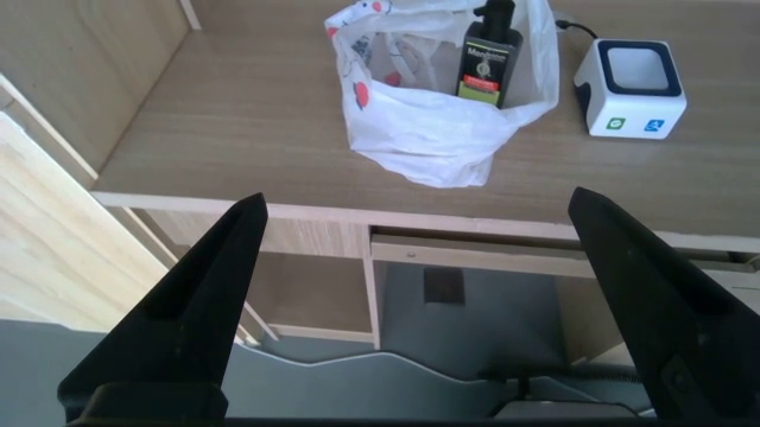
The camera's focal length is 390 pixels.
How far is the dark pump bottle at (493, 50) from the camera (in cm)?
42.5
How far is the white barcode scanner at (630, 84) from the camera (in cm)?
47.9
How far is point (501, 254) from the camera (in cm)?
50.7
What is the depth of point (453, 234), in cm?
51.4
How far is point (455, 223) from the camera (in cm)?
41.8
